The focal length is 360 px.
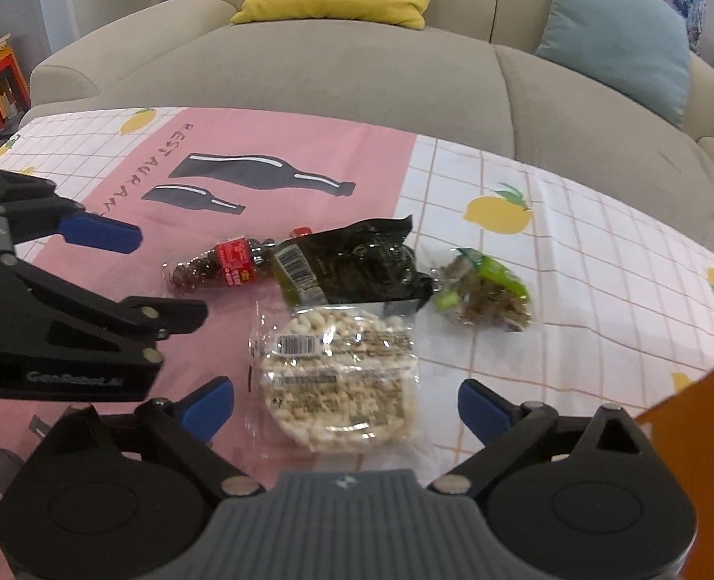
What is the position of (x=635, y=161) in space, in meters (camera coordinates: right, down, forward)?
(0.423, -0.197, 0.399)

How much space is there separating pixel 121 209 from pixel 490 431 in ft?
1.064

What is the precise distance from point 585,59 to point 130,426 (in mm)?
1029

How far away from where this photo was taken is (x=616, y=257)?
0.911ft

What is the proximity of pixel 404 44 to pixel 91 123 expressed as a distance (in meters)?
0.543

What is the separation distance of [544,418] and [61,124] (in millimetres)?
696

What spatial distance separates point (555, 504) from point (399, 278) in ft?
0.552

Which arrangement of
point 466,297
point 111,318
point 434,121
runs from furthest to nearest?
point 434,121 > point 466,297 > point 111,318

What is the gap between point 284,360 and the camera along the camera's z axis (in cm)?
17.1

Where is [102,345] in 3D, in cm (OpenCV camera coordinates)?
(-8.0, 1.7, 9.2)

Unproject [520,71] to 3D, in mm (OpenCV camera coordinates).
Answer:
(328, -435, 568)

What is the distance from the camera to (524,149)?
1.305 feet

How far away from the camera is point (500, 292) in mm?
197

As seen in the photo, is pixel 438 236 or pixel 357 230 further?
pixel 438 236

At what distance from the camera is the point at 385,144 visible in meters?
0.343

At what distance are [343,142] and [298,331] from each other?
232mm

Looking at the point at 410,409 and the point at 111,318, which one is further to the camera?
the point at 410,409

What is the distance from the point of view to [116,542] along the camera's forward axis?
3.5 centimetres

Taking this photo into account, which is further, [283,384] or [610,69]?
[610,69]

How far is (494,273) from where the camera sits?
19.7cm

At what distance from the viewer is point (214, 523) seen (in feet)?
0.144

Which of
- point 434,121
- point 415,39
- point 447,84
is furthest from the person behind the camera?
point 415,39

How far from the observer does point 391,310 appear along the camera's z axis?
19.7cm
